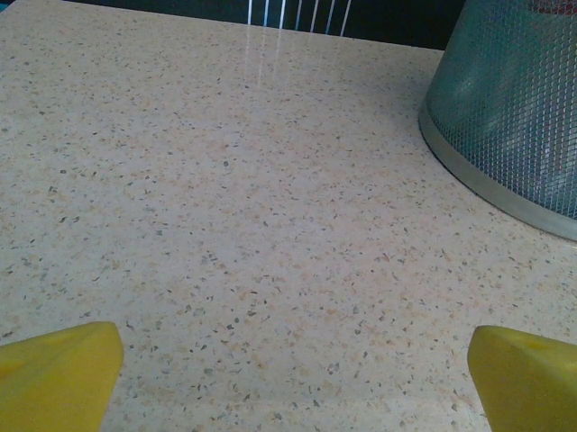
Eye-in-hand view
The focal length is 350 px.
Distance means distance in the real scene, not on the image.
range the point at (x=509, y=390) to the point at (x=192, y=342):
124 millimetres
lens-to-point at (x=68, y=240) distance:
182 millimetres
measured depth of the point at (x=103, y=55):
308 millimetres
